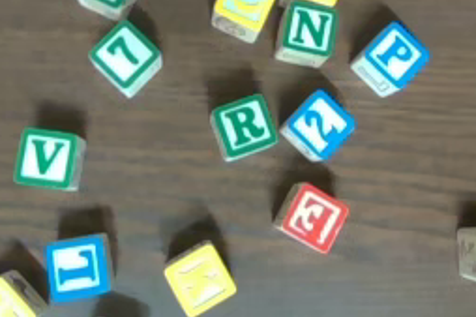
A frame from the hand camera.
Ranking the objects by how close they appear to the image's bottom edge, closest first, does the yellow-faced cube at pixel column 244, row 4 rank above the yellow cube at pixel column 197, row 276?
No.
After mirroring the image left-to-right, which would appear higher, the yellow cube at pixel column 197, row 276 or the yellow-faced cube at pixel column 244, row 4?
The yellow-faced cube.
